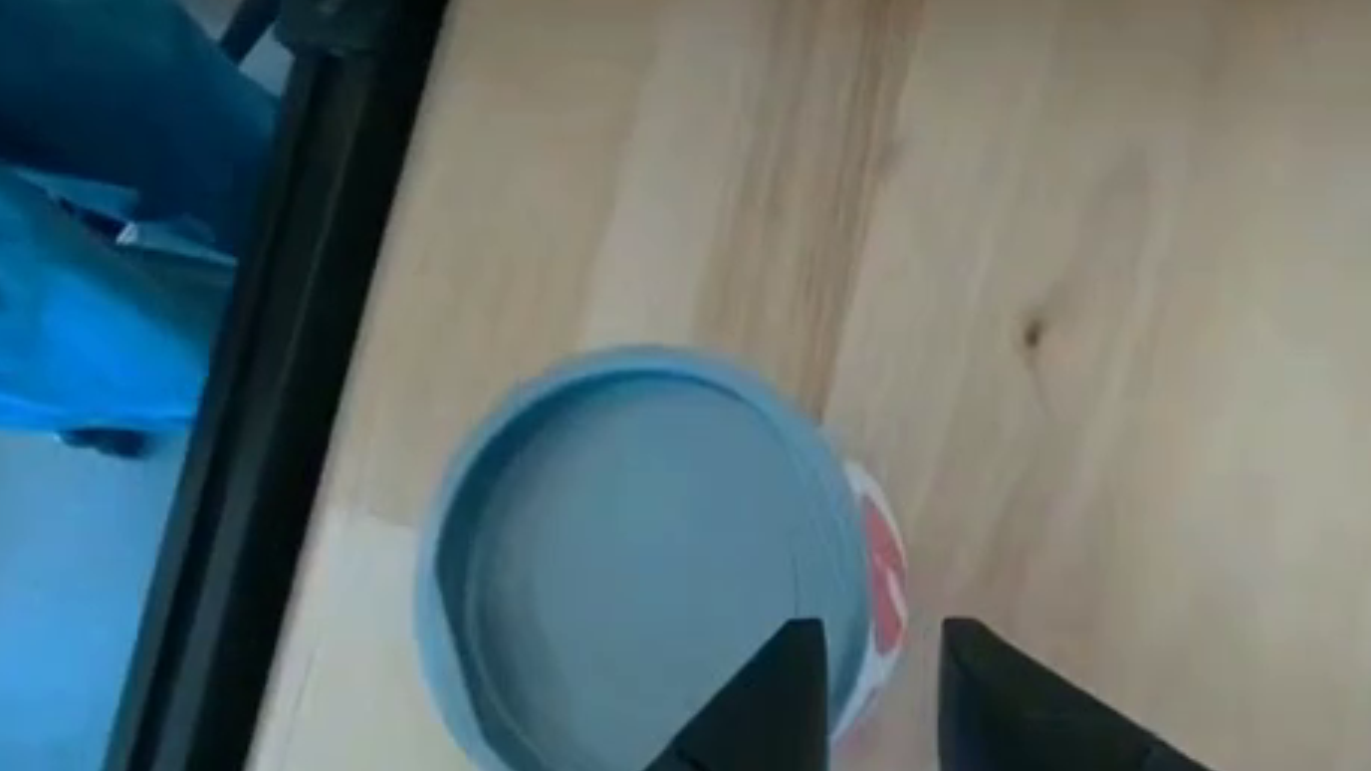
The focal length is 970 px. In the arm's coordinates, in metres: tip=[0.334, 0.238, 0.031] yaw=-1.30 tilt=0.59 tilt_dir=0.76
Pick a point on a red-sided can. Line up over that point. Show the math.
Red-sided can: pixel (852, 581)
Where the gripper would land: (954, 664)
Gap right in the image ≈ -0.007 m
Gap up in the image ≈ 0.010 m
Image right, in the arm's axes = (cos(yaw), sin(yaw)) = (cos(-1.30), sin(-1.30)) = (0.267, -0.964)
Image up, in the arm's axes = (-sin(yaw), cos(yaw)) = (0.964, 0.267)
Move = gap right × image right + gap up × image up = -0.007 × (0.267, -0.964) + 0.010 × (0.964, 0.267) = (0.008, 0.009) m
Goal = tip + move = (0.334, 0.238) + (0.008, 0.009) = (0.342, 0.247) m
Distance to move = √(0.008² + 0.009²) = 0.012 m
Lined up to begin with (within 0.02 m)? 0.012 < 0.02, so yes
